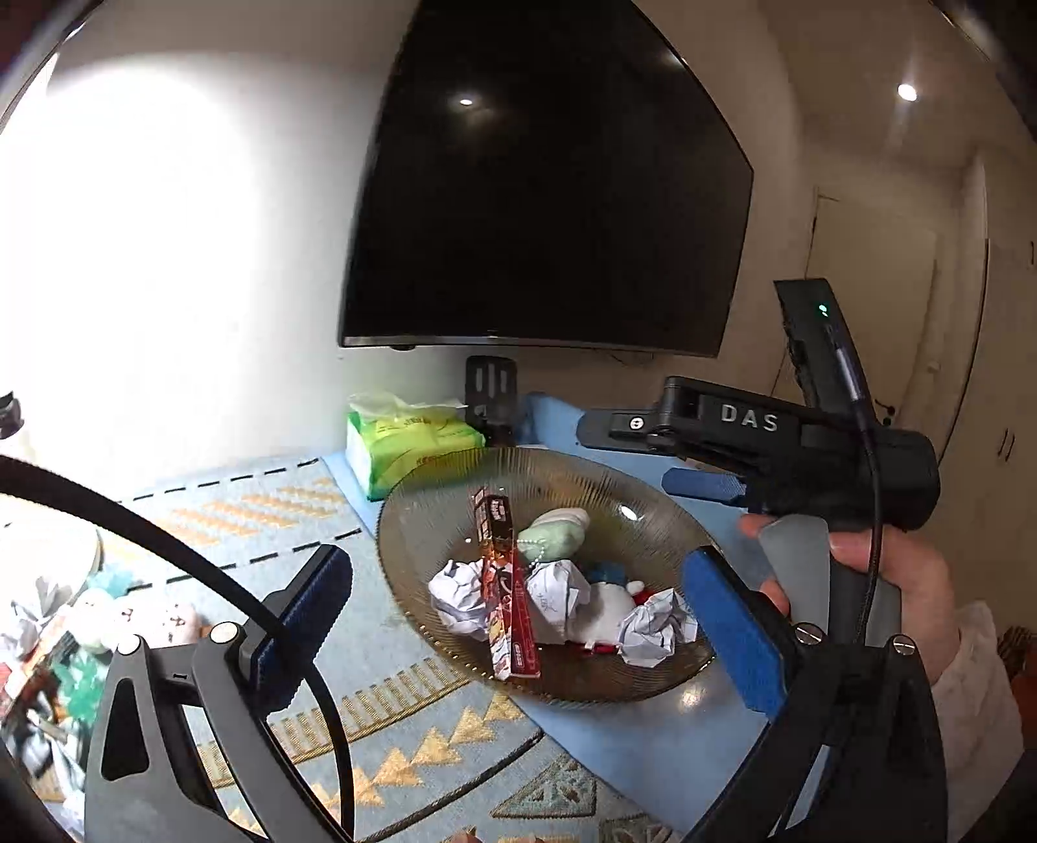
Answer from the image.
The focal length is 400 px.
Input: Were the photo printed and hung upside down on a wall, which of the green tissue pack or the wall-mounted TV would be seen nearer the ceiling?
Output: the green tissue pack
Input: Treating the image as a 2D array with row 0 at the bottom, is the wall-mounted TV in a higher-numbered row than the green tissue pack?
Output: yes
